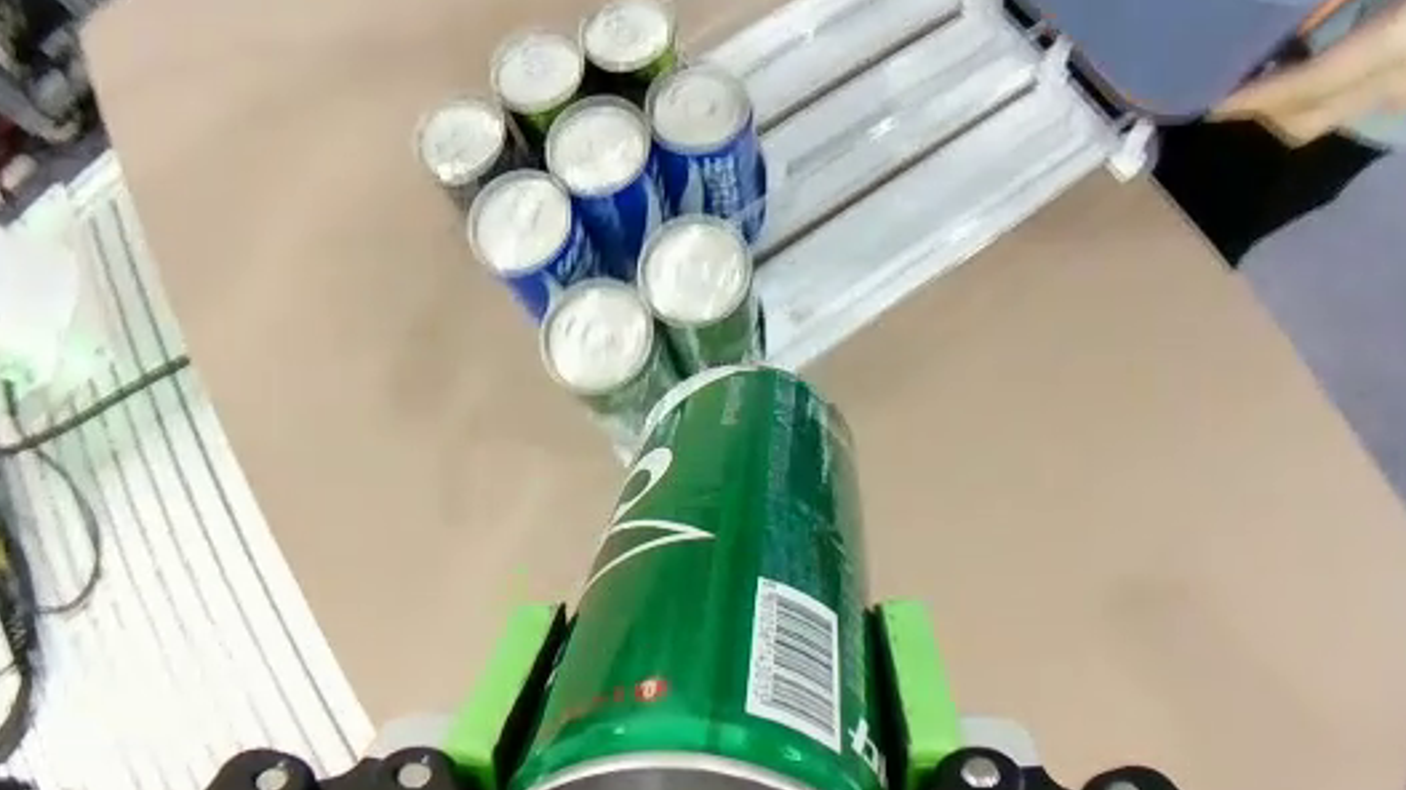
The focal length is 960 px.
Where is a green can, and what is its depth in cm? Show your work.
Location: (694, 260)
Edges: (648, 303), (750, 283)
Size in pixels = √((750 - 648)² + (303 - 283)²) = 104 px
Physical size ≈ 4.6 cm
Distance from the camera = focal length × physical size / size in pixels = 960 × 4.6 / 104 = 42.5 cm
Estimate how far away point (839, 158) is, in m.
0.586
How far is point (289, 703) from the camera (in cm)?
66.9
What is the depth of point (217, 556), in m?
0.708
